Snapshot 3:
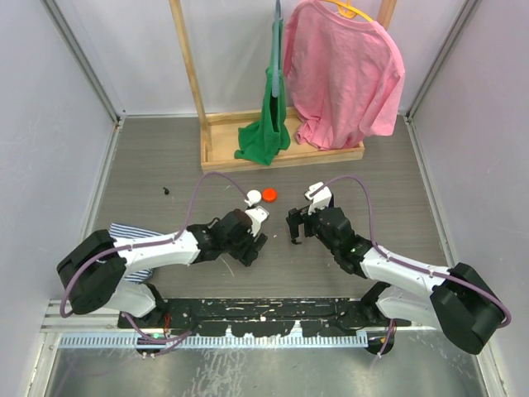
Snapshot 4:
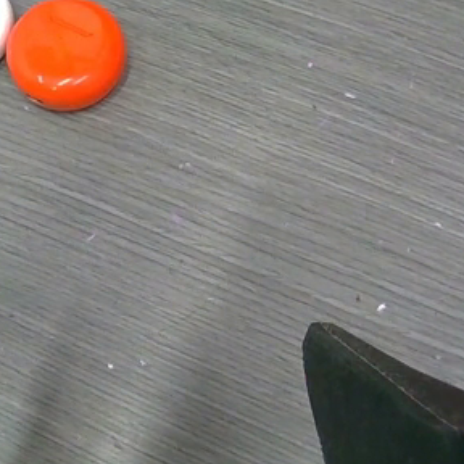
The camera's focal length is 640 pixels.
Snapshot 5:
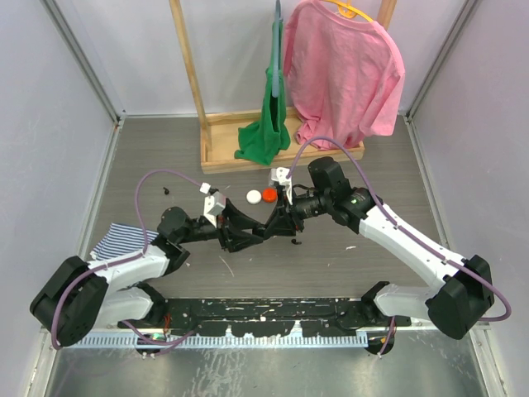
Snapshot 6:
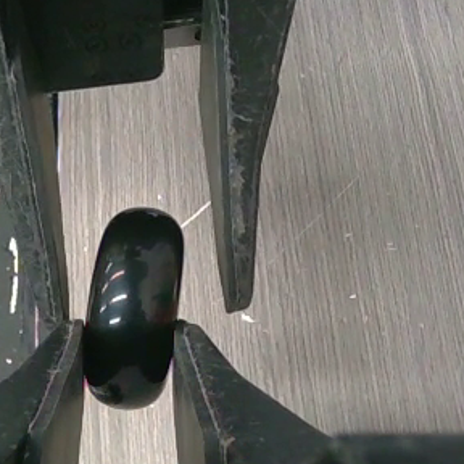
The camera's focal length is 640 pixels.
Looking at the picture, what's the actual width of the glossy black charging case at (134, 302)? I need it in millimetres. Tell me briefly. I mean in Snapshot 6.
Approximately 20 millimeters.
